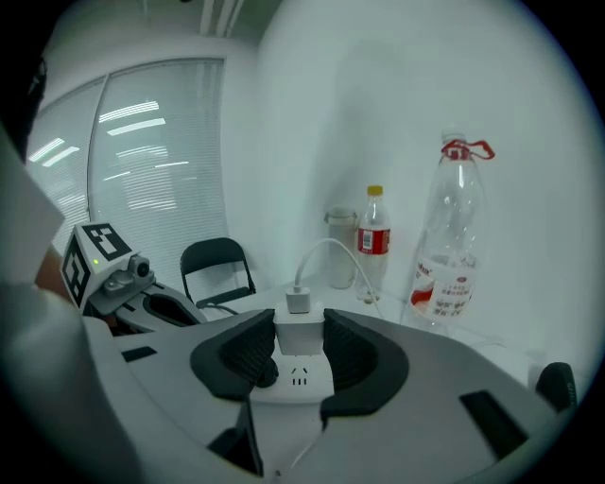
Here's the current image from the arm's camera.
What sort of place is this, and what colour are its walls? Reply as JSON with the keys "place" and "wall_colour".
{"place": "indoor room", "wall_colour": "white"}

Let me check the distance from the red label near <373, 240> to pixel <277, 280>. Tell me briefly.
Around 28.2 inches, point to point.

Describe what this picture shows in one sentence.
A fisheye view shows a gripper with black ribbed fingers around a white power strip with a charger plugged in, with bottles by a white wall, a black chair and another device bearing black-and-white markers nearby.

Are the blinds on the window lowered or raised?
Lowered

